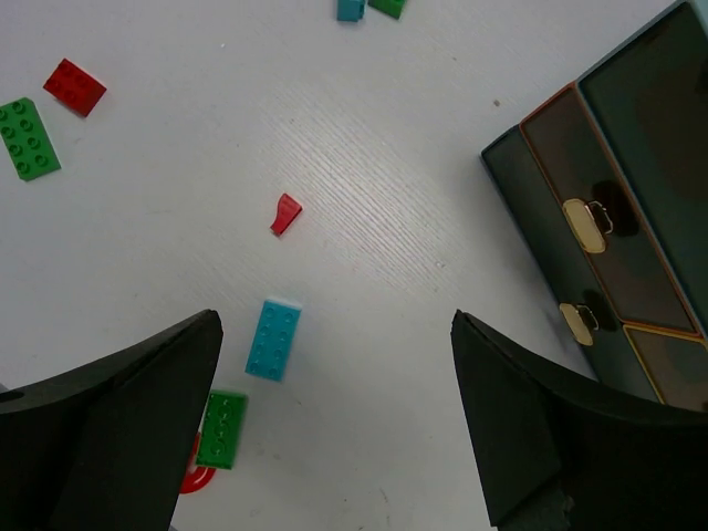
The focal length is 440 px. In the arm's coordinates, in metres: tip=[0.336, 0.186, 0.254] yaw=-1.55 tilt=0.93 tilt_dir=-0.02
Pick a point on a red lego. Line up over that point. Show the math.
Red lego: pixel (289, 207)
Where the gripper would land: (332, 301)
Error right in the image: about -0.038 m
Error up in the image: about 0.080 m
Image right, in the arm's axes = (cos(yaw), sin(yaw)) = (cos(-1.55), sin(-1.55)) = (0.021, -1.000)
Image up, in the arm's axes = (-sin(yaw), cos(yaw)) = (1.000, 0.021)
Move = error right * image right + error up * image up = -0.038 * (0.021, -1.000) + 0.080 * (1.000, 0.021) = (0.079, 0.040) m
Goal = tip + move = (0.336, 0.186) + (0.079, 0.040) = (0.415, 0.226) m
Length of the move = sqrt(0.079^2 + 0.040^2) = 0.089 m
Lined up before moving (within 0.02 m)? 0.089 >= 0.02, so no
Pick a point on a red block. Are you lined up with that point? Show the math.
Red block: pixel (70, 83)
Where the gripper would land: (332, 301)
Error right in the image: about -0.222 m
Error up in the image: about 0.180 m
Image right, in the arm's axes = (cos(yaw), sin(yaw)) = (cos(-1.55), sin(-1.55)) = (0.021, -1.000)
Image up, in the arm's axes = (-sin(yaw), cos(yaw)) = (1.000, 0.021)
Move = error right * image right + error up * image up = -0.222 * (0.021, -1.000) + 0.180 * (1.000, 0.021) = (0.175, 0.226) m
Goal = tip + move = (0.336, 0.186) + (0.175, 0.226) = (0.511, 0.412) m
Length of the move = sqrt(0.175^2 + 0.226^2) = 0.286 m
Lined up (within 0.02 m)? 0.286 >= 0.02, so no
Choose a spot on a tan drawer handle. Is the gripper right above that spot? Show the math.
Tan drawer handle: pixel (583, 215)
Where the gripper would land: (332, 301)
Error right in the image: about 0.159 m
Error up in the image: about 0.060 m
Image right, in the arm's axes = (cos(yaw), sin(yaw)) = (cos(-1.55), sin(-1.55)) = (0.021, -1.000)
Image up, in the arm's axes = (-sin(yaw), cos(yaw)) = (1.000, 0.021)
Move = error right * image right + error up * image up = 0.159 * (0.021, -1.000) + 0.060 * (1.000, 0.021) = (0.063, -0.158) m
Goal = tip + move = (0.336, 0.186) + (0.063, -0.158) = (0.399, 0.028) m
Length of the move = sqrt(0.063^2 + (-0.158)^2) = 0.170 m
Lined up (within 0.02 m)? 0.170 >= 0.02, so no
